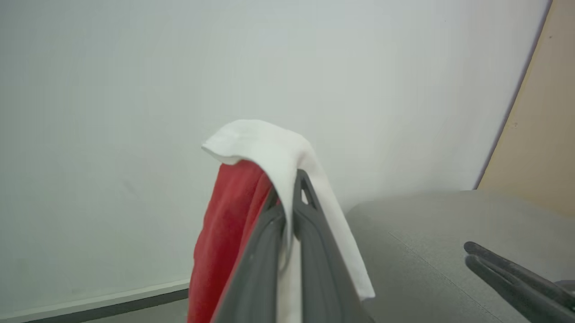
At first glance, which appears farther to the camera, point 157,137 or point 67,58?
point 157,137

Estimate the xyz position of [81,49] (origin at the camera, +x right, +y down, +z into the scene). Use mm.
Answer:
(-324, -170, 328)

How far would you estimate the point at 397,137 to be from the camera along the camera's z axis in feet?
2.686

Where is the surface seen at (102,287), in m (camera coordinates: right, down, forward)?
(-0.416, 0.296, 0.474)

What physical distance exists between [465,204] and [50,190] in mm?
1065

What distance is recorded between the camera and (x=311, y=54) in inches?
21.02

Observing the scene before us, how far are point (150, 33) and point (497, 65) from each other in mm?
1179

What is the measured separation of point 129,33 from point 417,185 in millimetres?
1134

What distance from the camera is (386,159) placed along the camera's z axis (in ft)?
2.745

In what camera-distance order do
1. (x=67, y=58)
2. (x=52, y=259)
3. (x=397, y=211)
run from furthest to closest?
(x=397, y=211) → (x=52, y=259) → (x=67, y=58)

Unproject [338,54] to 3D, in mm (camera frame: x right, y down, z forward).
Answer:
(137, -269, 571)

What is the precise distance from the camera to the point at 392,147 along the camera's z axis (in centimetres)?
82.5

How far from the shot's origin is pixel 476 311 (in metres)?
0.382

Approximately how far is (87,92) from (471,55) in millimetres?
1200

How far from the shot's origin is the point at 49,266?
0.405 metres

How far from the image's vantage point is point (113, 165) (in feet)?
1.334

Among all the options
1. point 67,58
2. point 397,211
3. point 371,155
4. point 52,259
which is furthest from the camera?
point 371,155

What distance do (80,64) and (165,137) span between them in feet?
0.571

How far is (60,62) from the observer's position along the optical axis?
321 mm

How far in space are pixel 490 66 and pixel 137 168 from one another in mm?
1290

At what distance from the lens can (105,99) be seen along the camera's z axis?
367 mm

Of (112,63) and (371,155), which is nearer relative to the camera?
(112,63)

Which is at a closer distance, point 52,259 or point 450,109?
point 52,259
